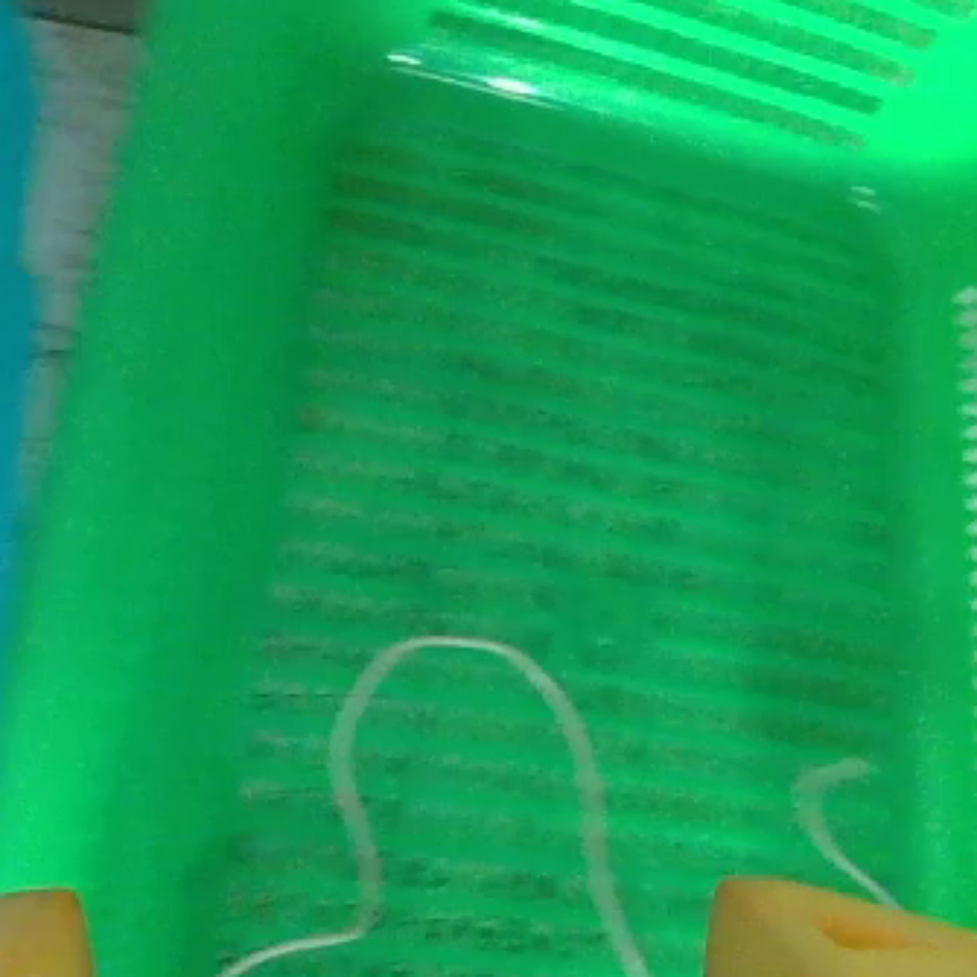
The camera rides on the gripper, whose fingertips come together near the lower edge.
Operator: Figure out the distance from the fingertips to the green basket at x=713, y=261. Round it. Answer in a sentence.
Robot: The distance from the fingertips to the green basket is 11 in.
